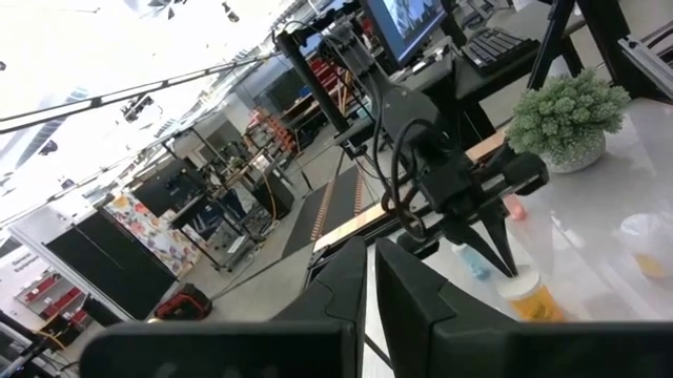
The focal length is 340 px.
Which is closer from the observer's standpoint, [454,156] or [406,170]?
[454,156]

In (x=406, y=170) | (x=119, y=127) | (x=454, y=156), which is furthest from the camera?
(x=119, y=127)

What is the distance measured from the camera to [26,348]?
8.281 feet

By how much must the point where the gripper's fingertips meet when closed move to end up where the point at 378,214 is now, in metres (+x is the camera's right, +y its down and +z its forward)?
(0.085, 0.037, 0.735)

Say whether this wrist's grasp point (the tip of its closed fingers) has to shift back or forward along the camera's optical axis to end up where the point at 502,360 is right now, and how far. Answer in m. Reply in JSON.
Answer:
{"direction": "back", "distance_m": 0.073}

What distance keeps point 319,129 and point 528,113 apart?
533.3 cm

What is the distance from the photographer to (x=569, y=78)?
1.571 feet

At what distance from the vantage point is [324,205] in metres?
3.896

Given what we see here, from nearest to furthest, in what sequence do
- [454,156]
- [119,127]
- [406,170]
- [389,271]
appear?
[389,271] → [454,156] → [406,170] → [119,127]

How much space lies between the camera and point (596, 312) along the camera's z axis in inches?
13.67

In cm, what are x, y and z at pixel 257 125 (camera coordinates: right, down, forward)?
(-129.3, -104.8, 534.0)

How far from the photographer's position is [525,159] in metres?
0.366

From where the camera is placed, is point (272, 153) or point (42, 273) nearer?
point (42, 273)

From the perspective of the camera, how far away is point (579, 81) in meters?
0.469

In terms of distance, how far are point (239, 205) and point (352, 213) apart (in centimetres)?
197.8

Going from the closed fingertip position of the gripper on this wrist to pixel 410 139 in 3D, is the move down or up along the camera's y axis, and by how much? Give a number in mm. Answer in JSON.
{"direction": "up", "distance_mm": 79}

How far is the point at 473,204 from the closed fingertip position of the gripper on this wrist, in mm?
311

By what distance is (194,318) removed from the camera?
11.776ft

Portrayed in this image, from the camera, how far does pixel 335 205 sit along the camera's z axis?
3.632 m

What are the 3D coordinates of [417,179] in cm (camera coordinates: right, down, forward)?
(9.1, -1.5, 39.6)

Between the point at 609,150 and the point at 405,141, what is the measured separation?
36.0 centimetres

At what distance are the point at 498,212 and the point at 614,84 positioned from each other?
15.98 inches

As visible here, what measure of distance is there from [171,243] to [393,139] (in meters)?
5.625

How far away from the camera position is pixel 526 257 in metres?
0.459

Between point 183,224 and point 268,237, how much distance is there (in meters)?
1.043

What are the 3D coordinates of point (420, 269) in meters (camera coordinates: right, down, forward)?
(0.019, 0.018, 0.080)
